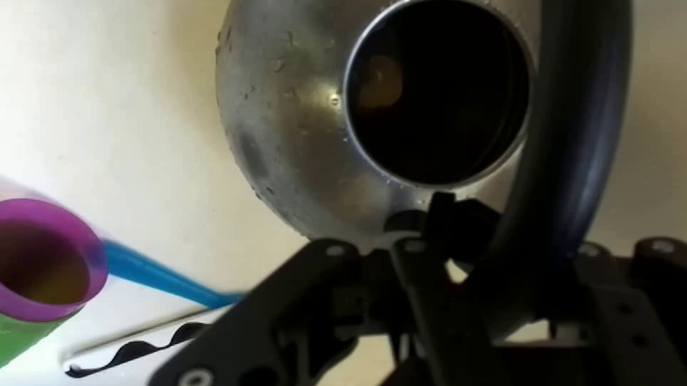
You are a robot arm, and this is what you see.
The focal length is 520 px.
ok so the blue utensil at x=161, y=275 and point x=685, y=171, which one is further away from the camera in this shot
Tell me briefly.
Answer: The blue utensil at x=161, y=275 is the more distant one.
What's the 3D distance point x=34, y=186 to the blue utensil at x=161, y=275? Tell me briefly.
Answer: Roughly 9.8 cm in a straight line.
Tell me how far into the scene point x=288, y=126 sits, measured from the camera. Tell me briefly.
Answer: Depth: 20.1 cm.
Length of the straight line joining point x=6, y=328 and point x=649, y=369? Tell me briefly.
Answer: Roughly 31.4 cm.
